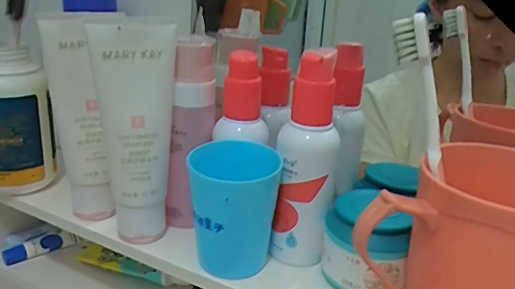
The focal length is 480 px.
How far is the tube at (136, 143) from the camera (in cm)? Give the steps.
Opposite edges: (130, 17), (130, 242)
Physical span ~ 16.5 cm
Apparent span = 242 - 17 = 225 px
Depth = focal length * physical span / apparent span = 480 * 16.5 / 225 = 35.2 cm
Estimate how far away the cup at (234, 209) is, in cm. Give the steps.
Opposite edges: (233, 139), (233, 279)
Physical span ~ 9.8 cm
Apparent span = 279 - 139 = 140 px
Depth = focal length * physical span / apparent span = 480 * 9.8 / 140 = 33.6 cm
